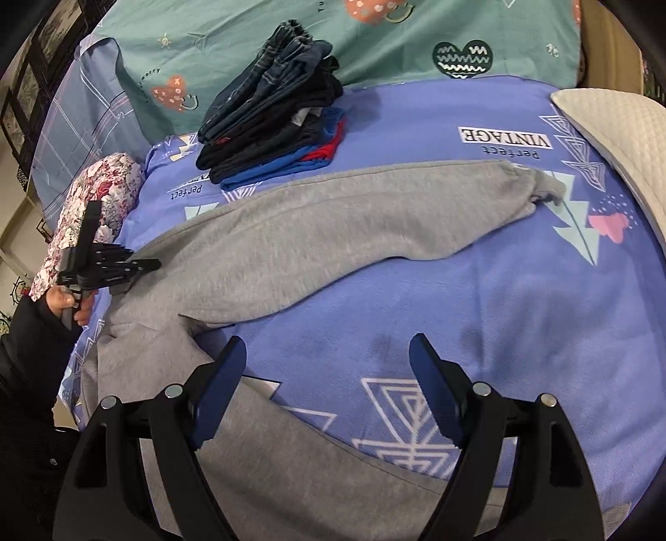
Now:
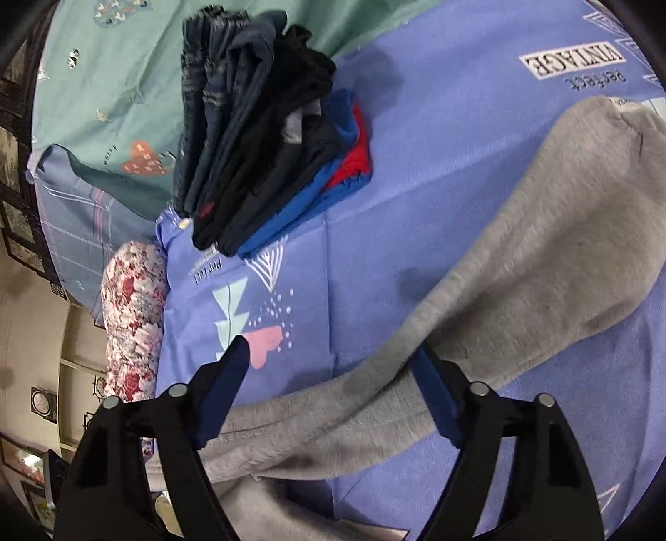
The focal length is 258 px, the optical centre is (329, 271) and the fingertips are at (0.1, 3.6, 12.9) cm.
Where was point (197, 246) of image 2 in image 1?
[197, 164]
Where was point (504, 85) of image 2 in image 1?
[438, 138]
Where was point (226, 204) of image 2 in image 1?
[237, 143]
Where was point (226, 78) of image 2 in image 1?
[282, 72]
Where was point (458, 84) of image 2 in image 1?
[411, 129]
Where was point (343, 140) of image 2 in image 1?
[324, 136]
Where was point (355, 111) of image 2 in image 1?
[339, 123]
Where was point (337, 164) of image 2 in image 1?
[314, 148]
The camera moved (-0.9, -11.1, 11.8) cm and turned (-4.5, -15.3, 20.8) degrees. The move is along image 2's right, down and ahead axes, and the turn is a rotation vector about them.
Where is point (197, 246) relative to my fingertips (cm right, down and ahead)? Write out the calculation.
In image 1: (197, 164)
Lens distortion: too large to triangulate
Estimated depth ≈ 31.2 cm
Right of the camera ≈ -17.7 cm
Down from the camera ≈ -3.4 cm
From the fingertips = (right, down, depth) − fingertips = (-17.7, -3.4, 31.2) − (0.1, 3.6, 12.9) = (-17.8, -7.0, 18.3) cm
If I closed now, would that point be between the fingertips? no
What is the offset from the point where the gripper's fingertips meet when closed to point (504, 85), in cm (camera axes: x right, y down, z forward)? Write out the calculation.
In image 1: (438, 138)
Lens distortion: too large to triangulate
Estimated depth ≈ 15.1 cm
Right of the camera ≈ 16.5 cm
Down from the camera ≈ -17.6 cm
From the fingertips = (right, down, depth) − fingertips = (16.5, -17.6, 15.1) − (0.1, 3.6, 12.9) = (16.4, -21.2, 2.2) cm
If I closed now, would that point be between the fingertips? no
